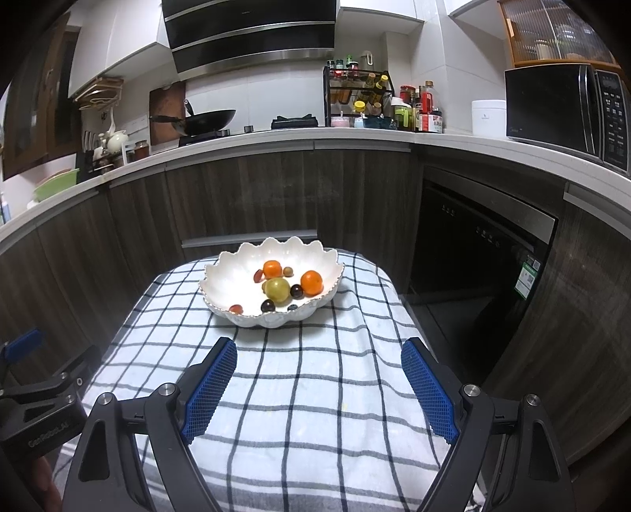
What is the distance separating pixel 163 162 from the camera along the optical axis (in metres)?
0.74

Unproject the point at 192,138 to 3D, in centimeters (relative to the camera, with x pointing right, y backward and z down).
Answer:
(-57.8, -88.1, -60.9)

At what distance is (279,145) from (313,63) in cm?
75.3

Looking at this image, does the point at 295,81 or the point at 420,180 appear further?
the point at 295,81

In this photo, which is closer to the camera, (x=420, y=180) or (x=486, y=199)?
(x=486, y=199)

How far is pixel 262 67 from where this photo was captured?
0.97m

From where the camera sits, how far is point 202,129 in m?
0.88

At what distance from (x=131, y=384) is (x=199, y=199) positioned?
744mm

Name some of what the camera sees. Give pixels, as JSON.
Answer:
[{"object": "microwave", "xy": [564, 110]}]

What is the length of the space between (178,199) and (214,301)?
2.105 feet

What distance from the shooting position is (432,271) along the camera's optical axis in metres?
0.81

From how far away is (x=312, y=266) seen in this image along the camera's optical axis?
0.54 metres

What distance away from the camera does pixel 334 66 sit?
3.072 ft

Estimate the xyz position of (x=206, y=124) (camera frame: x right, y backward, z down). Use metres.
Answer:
(-0.501, -0.855, -0.659)

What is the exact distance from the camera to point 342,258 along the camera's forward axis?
0.61 meters

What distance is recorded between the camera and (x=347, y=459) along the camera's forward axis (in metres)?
0.21

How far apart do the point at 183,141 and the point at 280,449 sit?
1194 millimetres

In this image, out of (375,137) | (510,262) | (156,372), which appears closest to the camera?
(156,372)
